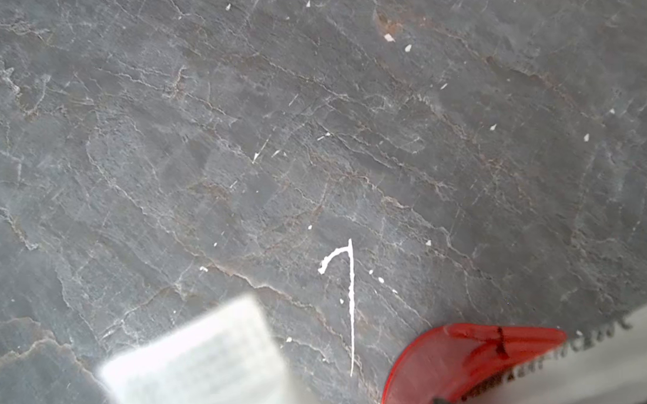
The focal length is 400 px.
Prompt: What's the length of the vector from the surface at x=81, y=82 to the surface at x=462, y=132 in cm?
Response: 24 centimetres

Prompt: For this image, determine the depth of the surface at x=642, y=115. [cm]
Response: 22 centimetres

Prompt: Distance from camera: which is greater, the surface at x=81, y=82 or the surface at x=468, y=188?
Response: the surface at x=81, y=82

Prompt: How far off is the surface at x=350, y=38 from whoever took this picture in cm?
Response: 26 centimetres

